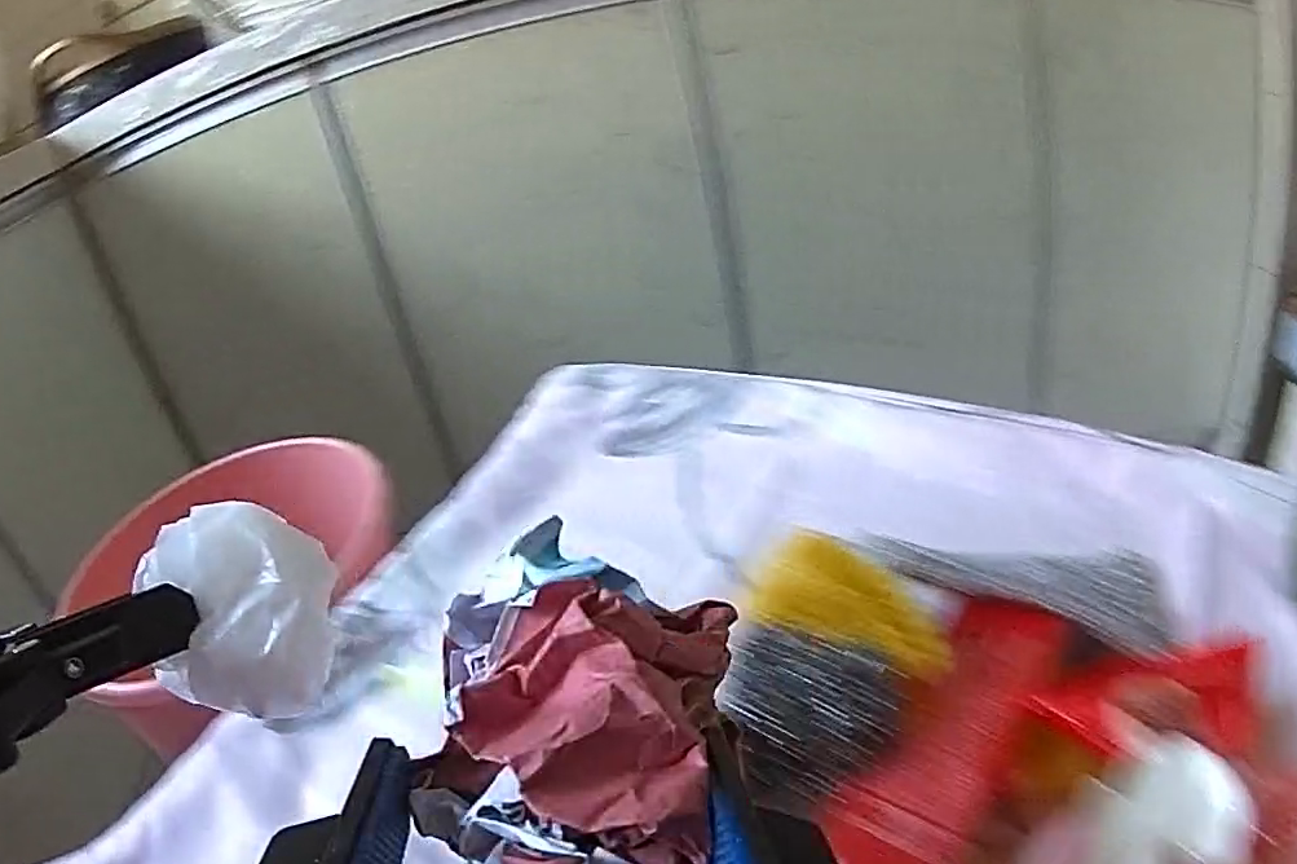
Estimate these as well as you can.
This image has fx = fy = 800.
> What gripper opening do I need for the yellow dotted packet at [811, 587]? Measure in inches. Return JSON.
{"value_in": 1.0}
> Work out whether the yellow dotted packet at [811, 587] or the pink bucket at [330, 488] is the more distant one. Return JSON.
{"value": "pink bucket"}
